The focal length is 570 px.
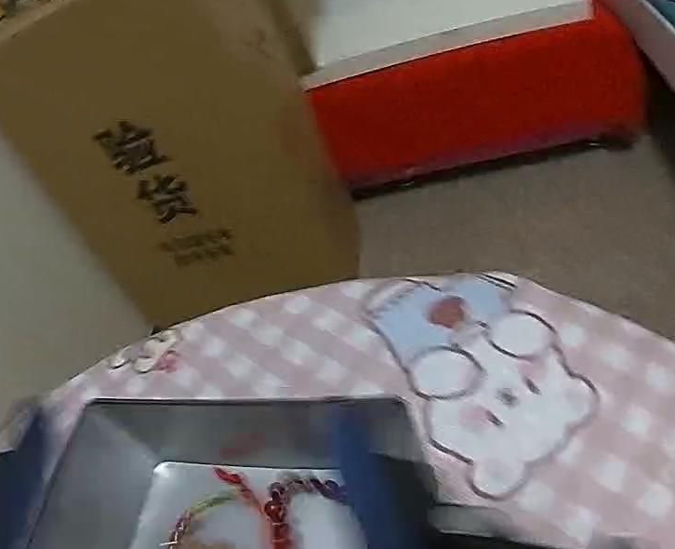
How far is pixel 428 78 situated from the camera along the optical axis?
1.151m

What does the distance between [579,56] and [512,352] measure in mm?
1065

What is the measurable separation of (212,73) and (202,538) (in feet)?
2.302

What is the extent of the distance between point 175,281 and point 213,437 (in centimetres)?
93.2

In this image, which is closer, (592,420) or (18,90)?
(592,420)

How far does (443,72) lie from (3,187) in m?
0.893

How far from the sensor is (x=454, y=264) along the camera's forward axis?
1.241m

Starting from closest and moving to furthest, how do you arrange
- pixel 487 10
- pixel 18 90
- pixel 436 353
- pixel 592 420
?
pixel 592 420, pixel 436 353, pixel 18 90, pixel 487 10

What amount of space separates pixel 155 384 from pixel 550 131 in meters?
1.166

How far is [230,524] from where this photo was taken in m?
0.240

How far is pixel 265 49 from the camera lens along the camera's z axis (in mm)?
944

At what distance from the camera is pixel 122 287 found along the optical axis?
115.7 cm

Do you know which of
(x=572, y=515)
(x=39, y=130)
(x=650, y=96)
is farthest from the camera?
(x=650, y=96)

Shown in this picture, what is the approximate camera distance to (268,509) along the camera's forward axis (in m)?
0.241

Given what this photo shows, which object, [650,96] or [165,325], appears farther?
[650,96]

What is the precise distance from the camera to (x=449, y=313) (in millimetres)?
283

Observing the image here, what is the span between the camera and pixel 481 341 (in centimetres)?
26.5

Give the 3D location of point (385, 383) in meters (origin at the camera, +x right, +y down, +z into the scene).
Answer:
(0.024, 0.051, 0.271)

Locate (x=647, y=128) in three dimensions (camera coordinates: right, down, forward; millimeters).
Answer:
(817, -351, 1286)

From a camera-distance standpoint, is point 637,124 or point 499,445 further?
point 637,124

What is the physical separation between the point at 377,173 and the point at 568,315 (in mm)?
1112

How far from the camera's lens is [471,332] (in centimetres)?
27.0

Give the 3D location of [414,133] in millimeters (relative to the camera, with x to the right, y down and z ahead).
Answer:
(180, -309, 1257)
